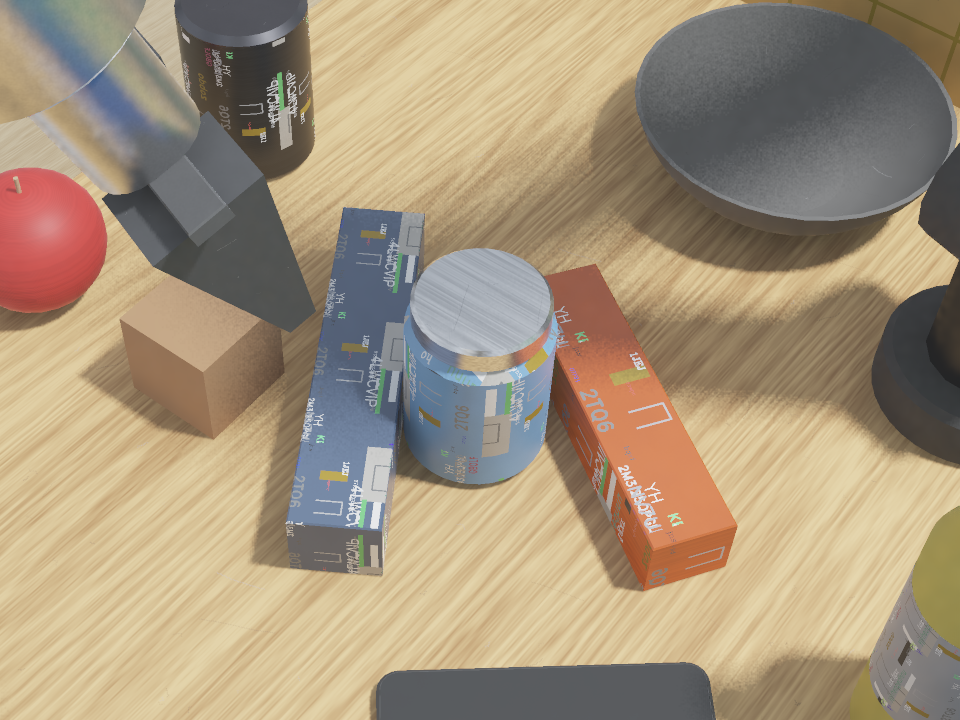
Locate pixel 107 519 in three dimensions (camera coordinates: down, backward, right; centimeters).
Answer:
(8.0, -78.3, -18.6)

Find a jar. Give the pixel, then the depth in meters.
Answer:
(478, 365), 0.727 meters

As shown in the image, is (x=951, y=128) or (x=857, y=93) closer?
(x=951, y=128)

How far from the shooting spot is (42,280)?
0.821 metres

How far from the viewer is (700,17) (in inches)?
37.98

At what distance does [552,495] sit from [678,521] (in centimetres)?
7.9

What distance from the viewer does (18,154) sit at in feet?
6.060

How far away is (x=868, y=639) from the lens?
757 mm

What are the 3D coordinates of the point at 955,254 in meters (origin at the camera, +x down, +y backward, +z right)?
(-0.051, -0.761, 0.231)

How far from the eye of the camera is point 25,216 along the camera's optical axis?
81.3 centimetres

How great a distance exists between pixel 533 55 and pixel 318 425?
356mm

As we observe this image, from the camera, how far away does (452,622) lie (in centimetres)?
75.4

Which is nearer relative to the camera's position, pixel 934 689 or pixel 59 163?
pixel 934 689

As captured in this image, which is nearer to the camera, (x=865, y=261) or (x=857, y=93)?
(x=865, y=261)

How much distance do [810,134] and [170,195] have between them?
2.123ft

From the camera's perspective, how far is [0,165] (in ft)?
6.018

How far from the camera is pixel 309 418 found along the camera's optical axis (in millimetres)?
775

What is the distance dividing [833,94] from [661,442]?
31.9cm
